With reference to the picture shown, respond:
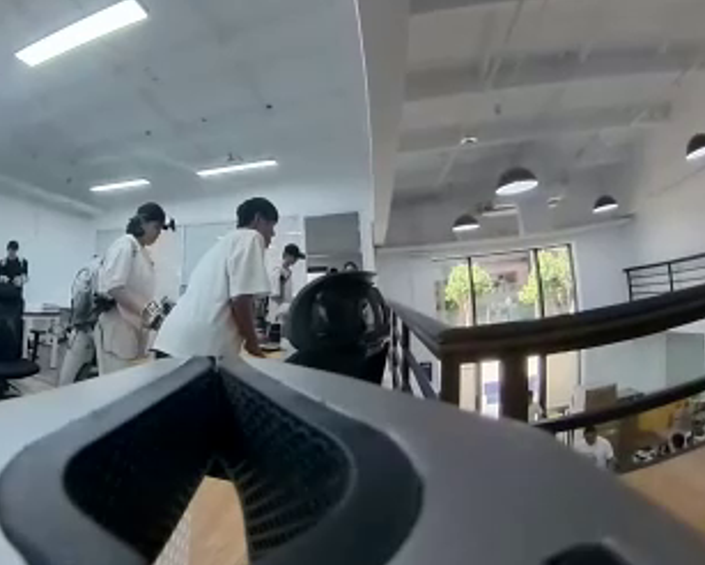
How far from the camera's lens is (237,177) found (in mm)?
5468

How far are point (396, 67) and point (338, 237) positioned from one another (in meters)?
3.995

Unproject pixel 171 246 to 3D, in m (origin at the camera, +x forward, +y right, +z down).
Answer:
(5.294, -2.979, -0.499)

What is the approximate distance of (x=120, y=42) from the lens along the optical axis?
236.3cm

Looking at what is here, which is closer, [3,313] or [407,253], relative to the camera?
[3,313]

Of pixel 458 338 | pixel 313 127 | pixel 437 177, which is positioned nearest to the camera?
pixel 458 338

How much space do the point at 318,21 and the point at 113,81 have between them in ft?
8.329

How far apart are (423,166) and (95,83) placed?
559.5 cm

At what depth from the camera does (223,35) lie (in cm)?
270.4

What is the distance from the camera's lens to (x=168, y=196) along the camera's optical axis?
5.365 meters

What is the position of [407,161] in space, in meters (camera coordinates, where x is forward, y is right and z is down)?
(6.265, 1.066, -2.093)

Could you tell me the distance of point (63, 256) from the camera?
4.813 meters

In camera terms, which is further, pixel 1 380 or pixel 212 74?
pixel 212 74

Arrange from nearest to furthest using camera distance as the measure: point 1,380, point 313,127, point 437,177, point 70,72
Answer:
point 1,380 < point 70,72 < point 313,127 < point 437,177

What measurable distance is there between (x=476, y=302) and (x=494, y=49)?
4.503 meters

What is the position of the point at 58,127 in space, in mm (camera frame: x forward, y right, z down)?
(3532, -4268, -2171)

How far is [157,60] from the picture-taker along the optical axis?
2811 mm

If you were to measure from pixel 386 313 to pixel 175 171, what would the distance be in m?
5.870

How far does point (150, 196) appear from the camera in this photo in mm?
5344

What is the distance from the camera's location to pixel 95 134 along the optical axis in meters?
4.004

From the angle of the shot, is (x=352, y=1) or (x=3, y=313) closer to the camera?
(x=3, y=313)

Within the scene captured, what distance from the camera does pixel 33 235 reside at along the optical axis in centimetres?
414.1

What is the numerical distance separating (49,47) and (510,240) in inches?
291.43
